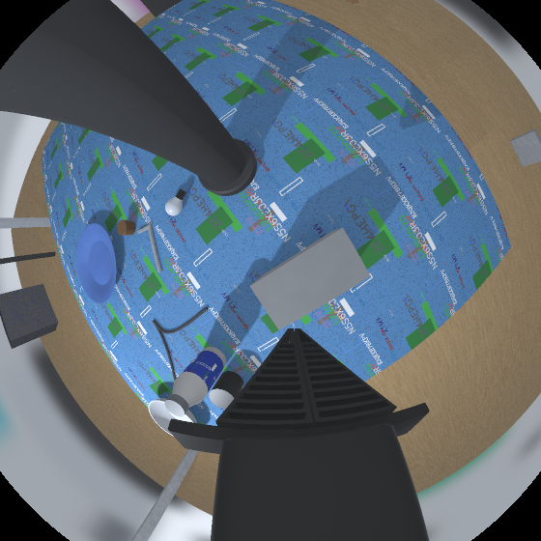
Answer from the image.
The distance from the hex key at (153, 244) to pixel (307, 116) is 33.0 cm.
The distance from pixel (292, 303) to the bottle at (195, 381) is 17.0 cm.
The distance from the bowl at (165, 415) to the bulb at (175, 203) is 47.5 cm.
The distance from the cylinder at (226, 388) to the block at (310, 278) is 22.4 cm.
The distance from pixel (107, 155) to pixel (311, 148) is 44.2 cm.
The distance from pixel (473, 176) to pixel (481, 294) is 153.0 cm.
